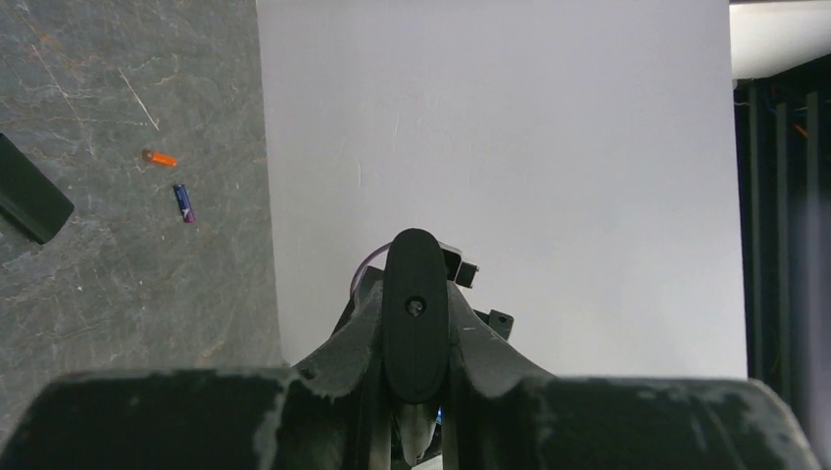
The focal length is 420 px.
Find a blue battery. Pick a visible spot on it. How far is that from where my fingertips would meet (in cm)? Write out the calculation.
Where the fingertips would meet: pixel (416, 289), depth ≈ 14.9 cm
Blue battery: pixel (188, 217), depth ≈ 47.0 cm
Ahead = object depth − fingertip depth = 47.0 − 14.9 = 32.1 cm
Right of the fingertips ≈ -25.9 cm
Down from the fingertips ≈ -3.9 cm
Total distance = √(ahead² + right² + down²) = √(32.1² + (-25.9)² + (-3.9)²) = 41.4 cm
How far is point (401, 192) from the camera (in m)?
0.82
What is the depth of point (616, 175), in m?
0.83
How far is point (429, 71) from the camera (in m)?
0.81
